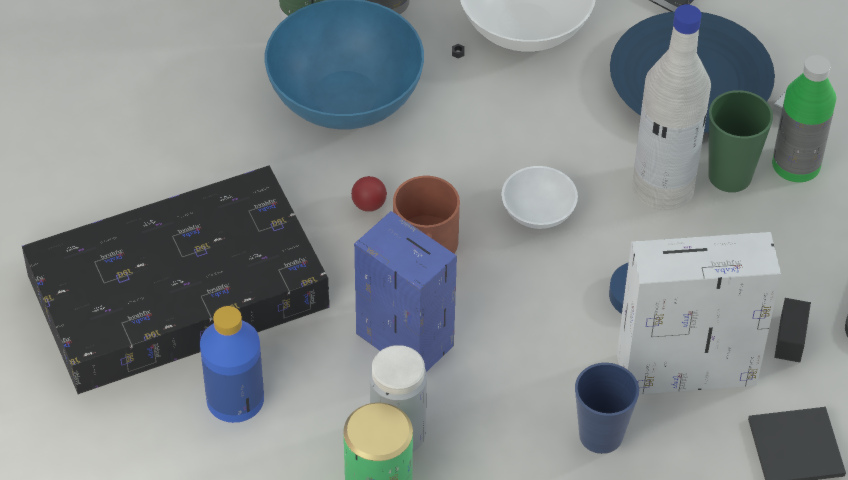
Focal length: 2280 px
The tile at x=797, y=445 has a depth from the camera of 2.5 metres.
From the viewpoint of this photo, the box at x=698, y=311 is 2.5 metres away.
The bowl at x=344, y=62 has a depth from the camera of 2.9 metres.
